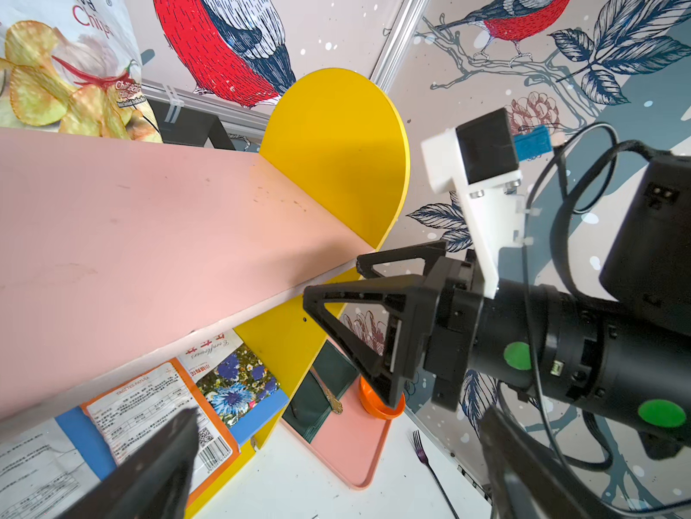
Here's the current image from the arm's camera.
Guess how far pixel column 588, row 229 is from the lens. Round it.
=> 53cm
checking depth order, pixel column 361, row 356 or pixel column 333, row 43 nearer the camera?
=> pixel column 361, row 356
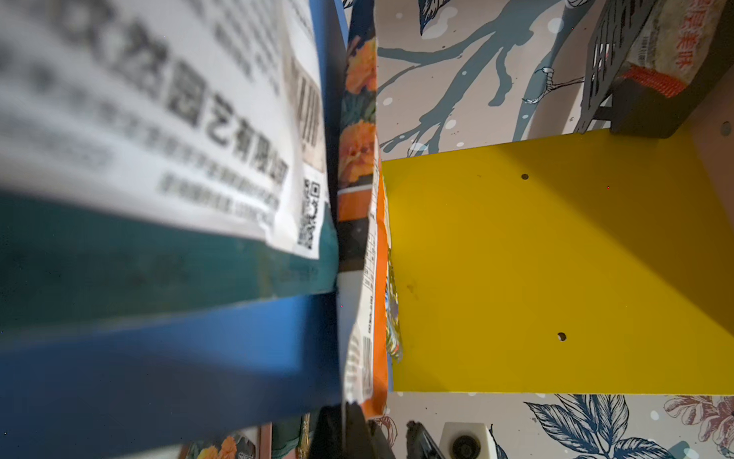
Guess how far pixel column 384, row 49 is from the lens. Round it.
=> 42cm
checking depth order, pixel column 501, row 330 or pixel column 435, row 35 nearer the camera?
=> pixel column 501, row 330
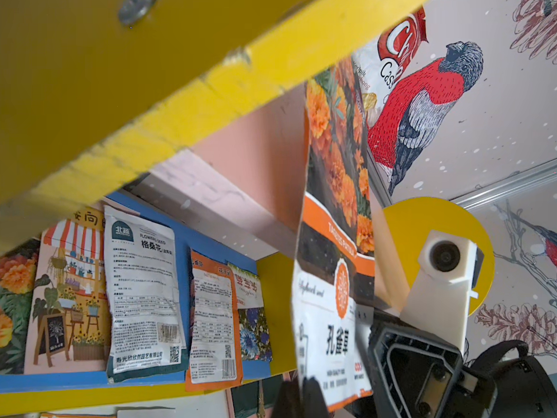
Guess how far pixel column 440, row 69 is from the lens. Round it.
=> 55cm
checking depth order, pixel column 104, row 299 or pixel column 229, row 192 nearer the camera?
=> pixel column 229, row 192
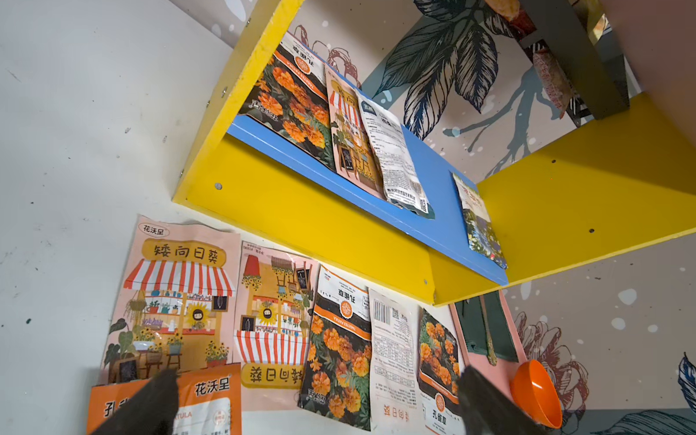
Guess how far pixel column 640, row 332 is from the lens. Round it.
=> 69cm
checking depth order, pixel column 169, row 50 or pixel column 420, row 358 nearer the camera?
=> pixel column 169, row 50
